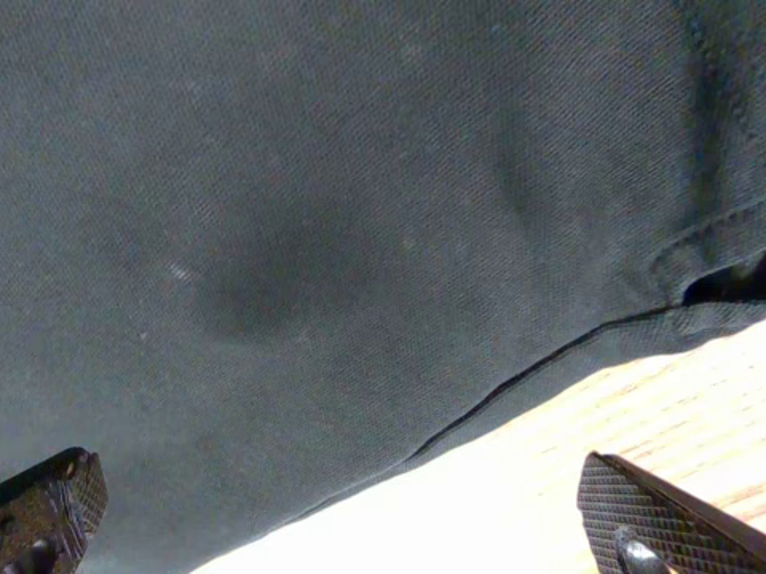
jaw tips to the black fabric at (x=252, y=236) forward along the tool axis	3.2cm
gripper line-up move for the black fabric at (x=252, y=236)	left 1.9cm and up 3.5cm
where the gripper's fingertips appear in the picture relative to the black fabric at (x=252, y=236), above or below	below
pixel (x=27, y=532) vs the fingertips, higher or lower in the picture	lower
